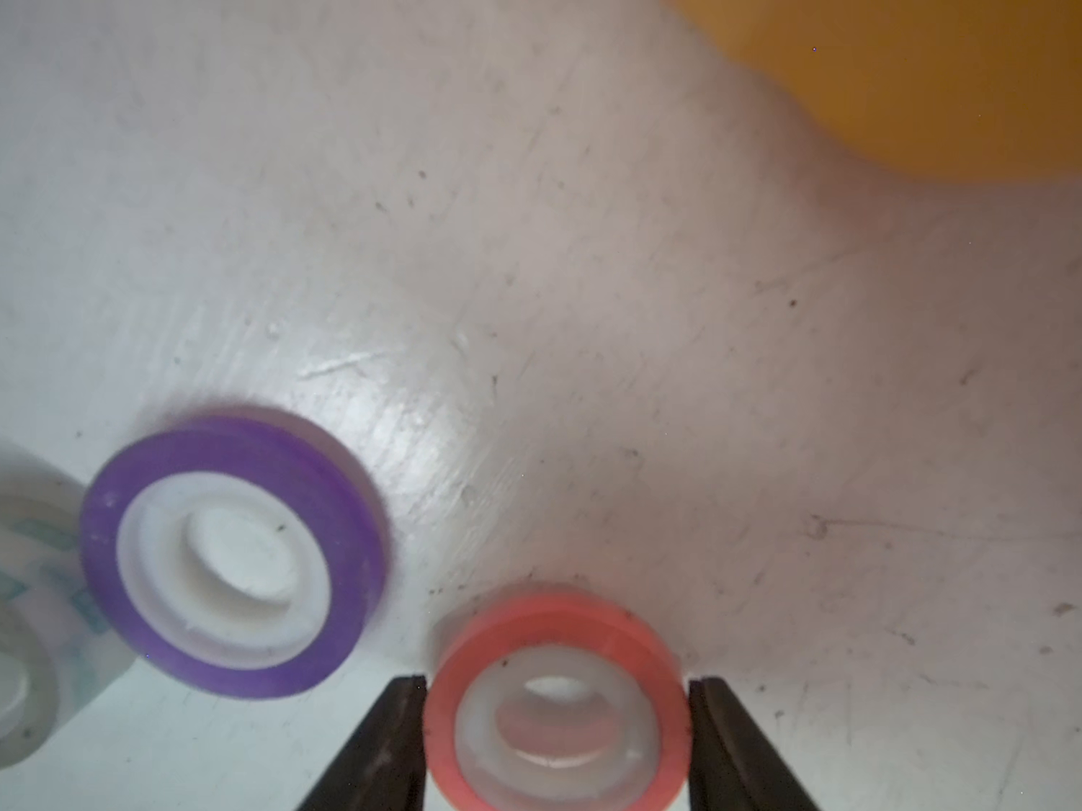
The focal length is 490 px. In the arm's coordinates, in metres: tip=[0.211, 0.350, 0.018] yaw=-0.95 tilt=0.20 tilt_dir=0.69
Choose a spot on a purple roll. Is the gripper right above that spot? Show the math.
Purple roll: pixel (232, 541)
Where the gripper would land: (575, 668)
Gap right in the image ≈ -0.069 m
Gap up in the image ≈ 0.027 m
Image right, in the arm's axes = (cos(yaw), sin(yaw)) = (cos(-0.95), sin(-0.95)) = (0.582, -0.813)
Image up, in the arm's axes = (-sin(yaw), cos(yaw)) = (0.813, 0.582)
Move = gap right × image right + gap up × image up = -0.069 × (0.582, -0.813) + 0.027 × (0.813, 0.582) = (-0.018, 0.072) m
New position = tip + move = (0.211, 0.350) + (-0.018, 0.072) = (0.193, 0.422) m
Length of the move = √((-0.018)² + 0.072²) = 0.074 m
Lined up (within 0.02 m)? 0.074 ≥ 0.02, so no
